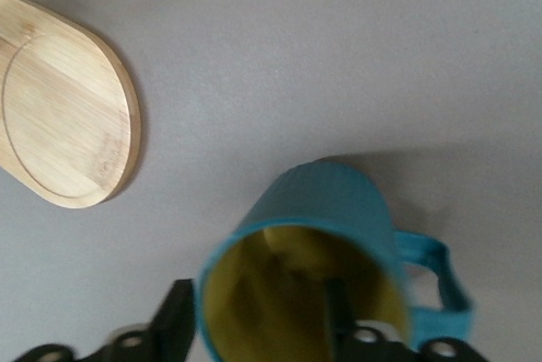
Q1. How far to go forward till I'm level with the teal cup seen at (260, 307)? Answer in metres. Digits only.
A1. 0.034

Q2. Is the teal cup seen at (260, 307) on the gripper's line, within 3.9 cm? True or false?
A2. true

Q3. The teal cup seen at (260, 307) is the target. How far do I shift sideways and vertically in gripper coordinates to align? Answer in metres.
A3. 0.001 to the left and 0.022 down

